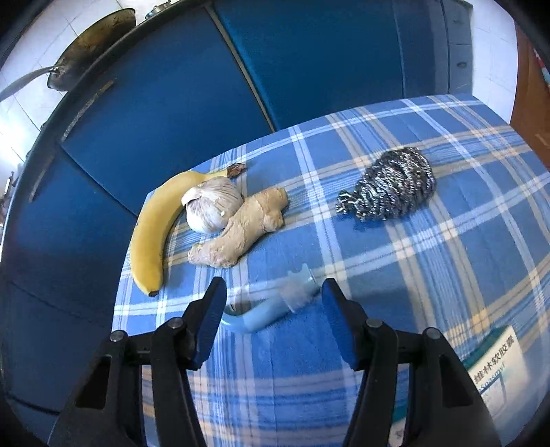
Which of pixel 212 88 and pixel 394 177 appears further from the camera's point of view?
pixel 212 88

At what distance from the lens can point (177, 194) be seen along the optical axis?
209 millimetres

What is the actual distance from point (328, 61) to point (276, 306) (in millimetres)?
488

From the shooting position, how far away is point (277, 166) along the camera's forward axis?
0.198 meters

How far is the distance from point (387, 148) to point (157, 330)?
0.688ft

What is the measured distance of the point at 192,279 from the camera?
16.8 cm

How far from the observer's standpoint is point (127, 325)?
0.168m

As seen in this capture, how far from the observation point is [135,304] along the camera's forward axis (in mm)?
179

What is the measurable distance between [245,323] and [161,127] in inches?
14.74

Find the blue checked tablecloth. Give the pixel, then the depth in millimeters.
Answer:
(395, 261), 115 millimeters

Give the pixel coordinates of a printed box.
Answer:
[495, 368]

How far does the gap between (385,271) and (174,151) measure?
0.410 meters

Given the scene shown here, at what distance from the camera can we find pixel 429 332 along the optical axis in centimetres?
6.0

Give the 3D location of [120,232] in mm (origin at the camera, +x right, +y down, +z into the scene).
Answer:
(-379, 11, 421)

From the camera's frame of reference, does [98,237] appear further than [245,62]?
Yes

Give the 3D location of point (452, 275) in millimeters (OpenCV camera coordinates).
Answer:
(111, 30, 94)

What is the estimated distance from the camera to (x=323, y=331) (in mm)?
112

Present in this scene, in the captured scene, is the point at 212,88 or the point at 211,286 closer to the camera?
the point at 211,286

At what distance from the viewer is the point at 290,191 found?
175mm

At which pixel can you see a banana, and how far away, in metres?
(155, 226), 0.193 metres
